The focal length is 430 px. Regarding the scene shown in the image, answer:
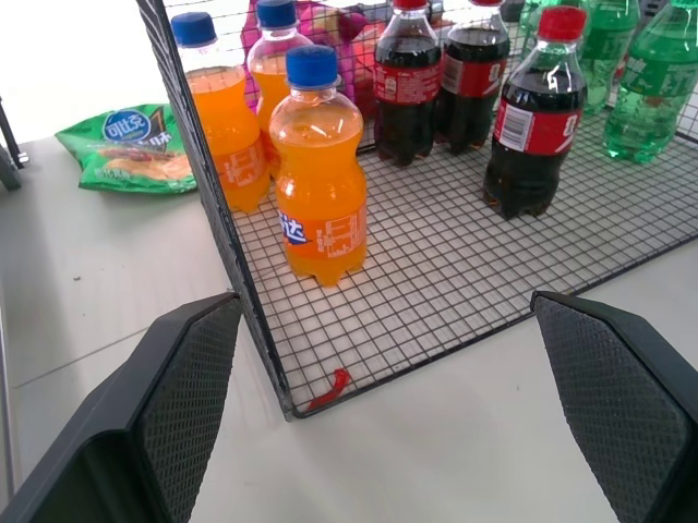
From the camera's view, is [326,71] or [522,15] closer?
[326,71]

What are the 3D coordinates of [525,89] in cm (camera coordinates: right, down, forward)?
(12.8, -12.8, 30.8)

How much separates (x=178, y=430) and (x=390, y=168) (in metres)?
0.399

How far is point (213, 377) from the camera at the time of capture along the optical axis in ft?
0.277

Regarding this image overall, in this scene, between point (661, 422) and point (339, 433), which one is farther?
point (339, 433)

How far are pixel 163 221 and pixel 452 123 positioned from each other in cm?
29.5

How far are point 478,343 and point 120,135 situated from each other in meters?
0.464

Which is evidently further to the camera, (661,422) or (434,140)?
(434,140)

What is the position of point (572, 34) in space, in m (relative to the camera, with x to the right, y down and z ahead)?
(0.152, -0.159, 0.288)

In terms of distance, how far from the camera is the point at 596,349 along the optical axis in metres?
0.079

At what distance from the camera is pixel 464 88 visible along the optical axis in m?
0.396

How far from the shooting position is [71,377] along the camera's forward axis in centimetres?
27.8

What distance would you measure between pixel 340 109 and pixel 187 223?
0.205 metres

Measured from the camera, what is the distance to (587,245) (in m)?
0.341

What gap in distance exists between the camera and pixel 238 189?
379mm

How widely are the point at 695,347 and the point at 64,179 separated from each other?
1.911 ft

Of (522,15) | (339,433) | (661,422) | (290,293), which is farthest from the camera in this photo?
(522,15)

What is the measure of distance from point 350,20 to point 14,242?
392 mm

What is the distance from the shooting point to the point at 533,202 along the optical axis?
1.179 feet

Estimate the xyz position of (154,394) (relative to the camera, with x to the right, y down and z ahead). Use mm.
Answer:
(-29, 19, 63)

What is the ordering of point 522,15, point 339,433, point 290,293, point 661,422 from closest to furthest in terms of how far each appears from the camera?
1. point 661,422
2. point 339,433
3. point 290,293
4. point 522,15

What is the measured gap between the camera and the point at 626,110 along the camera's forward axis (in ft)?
1.301

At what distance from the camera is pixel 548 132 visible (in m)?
0.316
